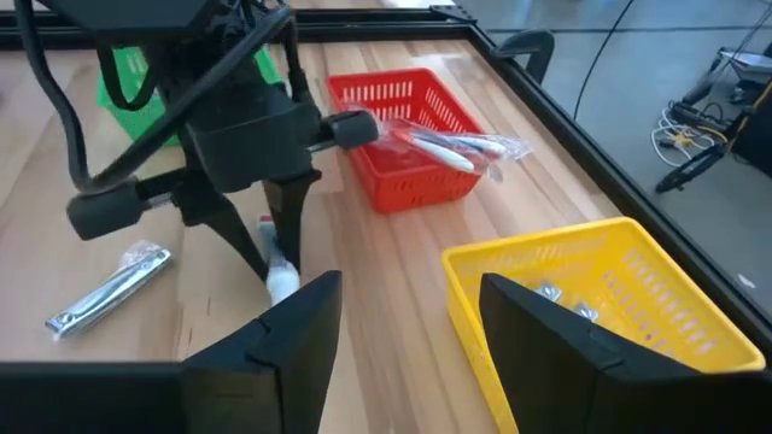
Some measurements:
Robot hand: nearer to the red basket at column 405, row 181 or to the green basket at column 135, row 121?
The red basket, it's closer.
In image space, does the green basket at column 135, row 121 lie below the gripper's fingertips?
No.
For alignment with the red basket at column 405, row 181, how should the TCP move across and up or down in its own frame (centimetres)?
Aligning the claw with the red basket at column 405, row 181 in gripper coordinates takes 0.7 cm right and 2.4 cm down.
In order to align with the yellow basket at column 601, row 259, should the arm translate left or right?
Right, as far as I can tell.
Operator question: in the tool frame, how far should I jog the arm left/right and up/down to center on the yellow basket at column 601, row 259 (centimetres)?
The gripper should go 15.1 cm right and 7.4 cm down.
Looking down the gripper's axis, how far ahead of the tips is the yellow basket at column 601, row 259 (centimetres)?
16.5 cm more.
